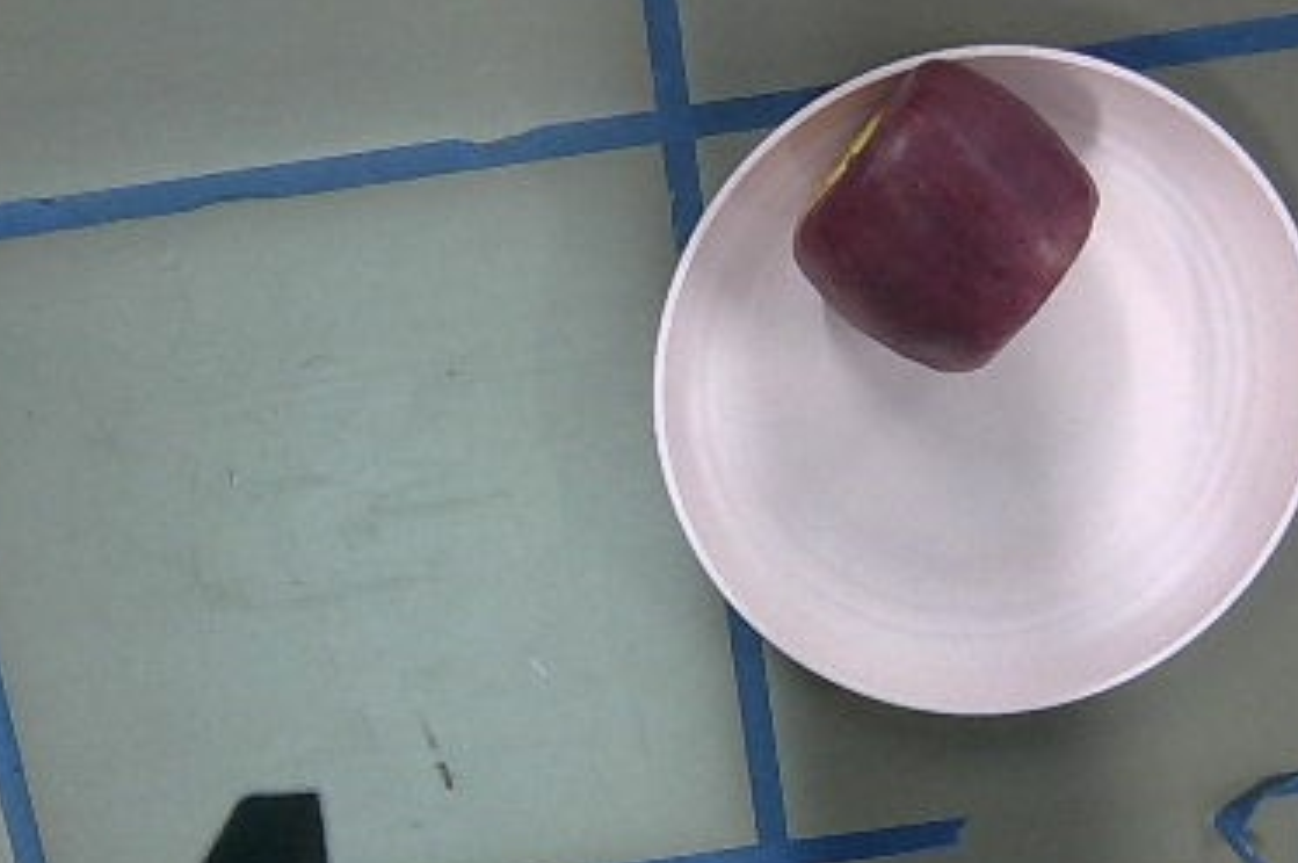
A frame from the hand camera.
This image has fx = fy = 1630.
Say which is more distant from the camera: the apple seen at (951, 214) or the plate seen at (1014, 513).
plate
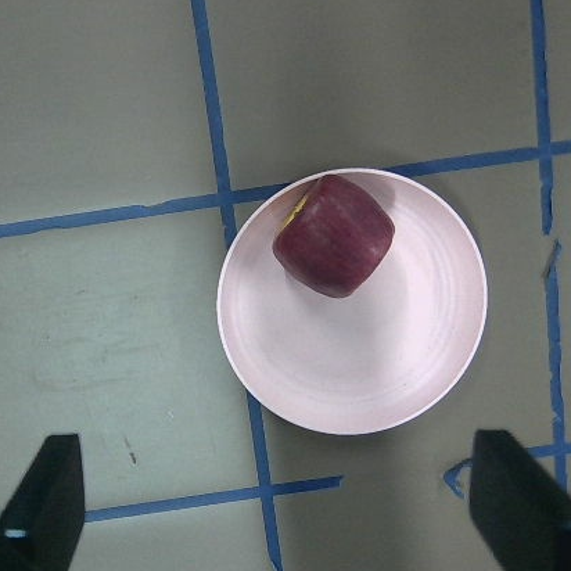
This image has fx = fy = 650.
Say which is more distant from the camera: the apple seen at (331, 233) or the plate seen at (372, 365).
plate
